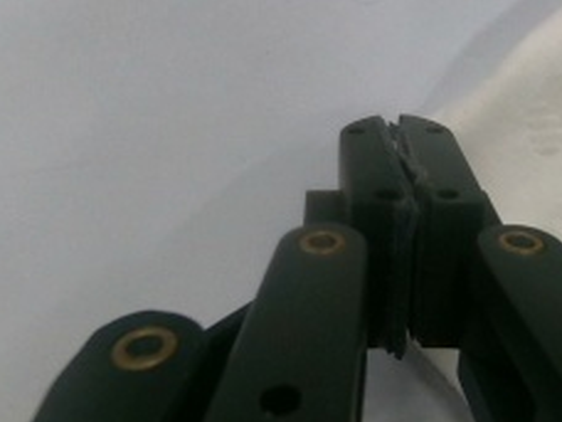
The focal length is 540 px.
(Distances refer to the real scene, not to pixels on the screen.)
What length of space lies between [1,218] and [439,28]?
0.102m

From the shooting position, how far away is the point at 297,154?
11.5 cm

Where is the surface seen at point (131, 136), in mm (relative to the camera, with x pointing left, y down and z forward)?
(31, -16, 120)

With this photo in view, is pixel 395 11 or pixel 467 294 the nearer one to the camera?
pixel 467 294

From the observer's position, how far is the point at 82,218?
0.381 ft

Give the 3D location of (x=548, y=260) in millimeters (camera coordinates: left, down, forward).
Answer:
(-38, 7, 72)

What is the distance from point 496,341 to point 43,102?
10.5cm

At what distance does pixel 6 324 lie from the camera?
0.111 m

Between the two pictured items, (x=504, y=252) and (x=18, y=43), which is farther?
(x=18, y=43)

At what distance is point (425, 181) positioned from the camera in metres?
0.084

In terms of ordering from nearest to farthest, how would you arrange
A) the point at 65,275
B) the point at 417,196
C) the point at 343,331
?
1. the point at 343,331
2. the point at 417,196
3. the point at 65,275

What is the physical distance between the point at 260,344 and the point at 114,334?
1.9 cm

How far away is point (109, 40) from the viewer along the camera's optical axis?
0.416ft

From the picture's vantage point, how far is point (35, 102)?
0.407 ft

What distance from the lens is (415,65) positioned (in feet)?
0.380

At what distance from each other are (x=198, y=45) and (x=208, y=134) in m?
0.022

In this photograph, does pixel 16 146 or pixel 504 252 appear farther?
pixel 16 146

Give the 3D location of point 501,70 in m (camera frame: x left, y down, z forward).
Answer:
(-0.048, -0.031, 0.112)

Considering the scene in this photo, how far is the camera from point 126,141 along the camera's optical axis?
0.393 ft

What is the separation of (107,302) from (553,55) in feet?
0.354

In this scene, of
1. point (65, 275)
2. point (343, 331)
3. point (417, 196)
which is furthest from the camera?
point (65, 275)

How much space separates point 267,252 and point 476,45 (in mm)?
65

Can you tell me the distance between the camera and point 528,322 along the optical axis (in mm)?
61
